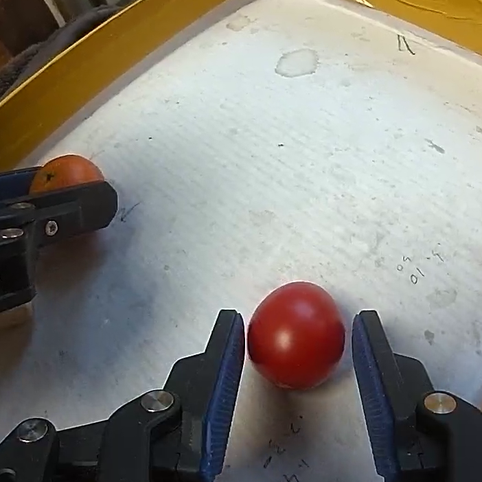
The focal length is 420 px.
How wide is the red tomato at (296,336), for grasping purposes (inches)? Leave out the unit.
1.1
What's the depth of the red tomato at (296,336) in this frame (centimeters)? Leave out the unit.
10.7
